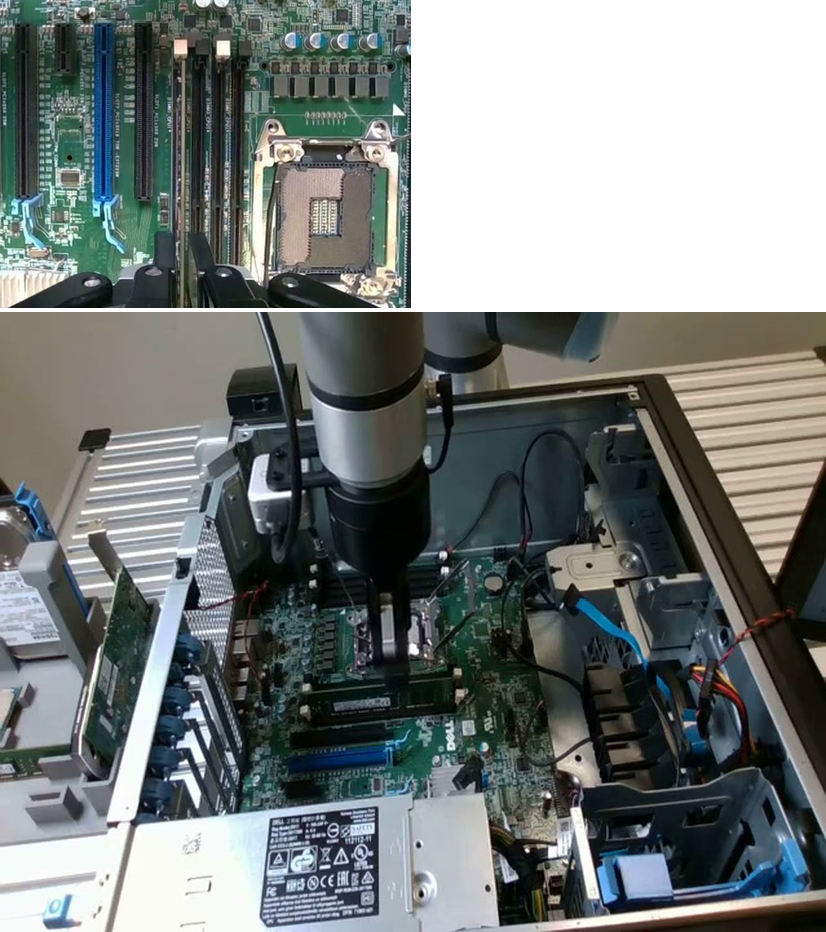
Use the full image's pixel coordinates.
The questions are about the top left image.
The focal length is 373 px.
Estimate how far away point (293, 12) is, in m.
0.194
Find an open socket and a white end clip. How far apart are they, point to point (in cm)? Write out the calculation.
Open socket: at (322, 214), depth: about 19.5 cm
White end clip: at (181, 48), depth: about 17.7 cm
Difference in the image plane: about 11.3 cm
Depth difference = 19.5 - 17.7 = 1.8 cm
Distance = sqrt(difference in the image plane^2 + depth difference^2) = sqrt(11.3^2 + 1.8^2) = 11.4 cm
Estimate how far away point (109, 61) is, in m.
0.187
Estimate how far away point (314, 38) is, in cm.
18.6
